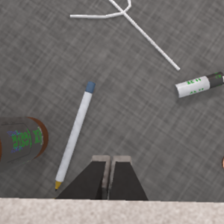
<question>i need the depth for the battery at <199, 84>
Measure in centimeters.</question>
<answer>21 centimetres</answer>
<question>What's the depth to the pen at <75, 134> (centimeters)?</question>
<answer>22 centimetres</answer>
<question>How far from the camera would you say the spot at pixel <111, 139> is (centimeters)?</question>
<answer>23 centimetres</answer>
